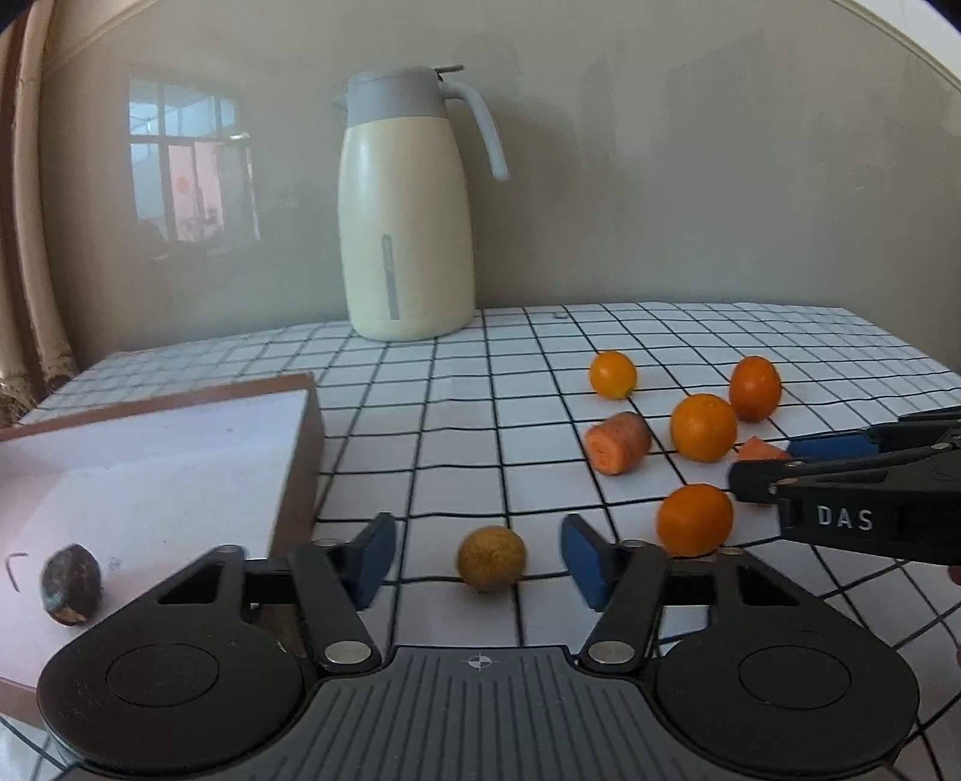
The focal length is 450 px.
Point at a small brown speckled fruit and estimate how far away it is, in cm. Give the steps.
Pixel: (492, 557)
Edge pixels: (457, 559), (525, 559)
Size in pixels = 525 - 457 = 68 px
True size ≈ 2.6 cm
Depth = focal length * true size / size in pixels = 450 * 2.6 / 68 = 17.2 cm
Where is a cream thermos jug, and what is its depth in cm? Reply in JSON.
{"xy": [402, 188], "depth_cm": 36.1}
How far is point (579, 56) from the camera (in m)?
0.392
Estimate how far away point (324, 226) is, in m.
0.480
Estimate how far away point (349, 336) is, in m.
0.459
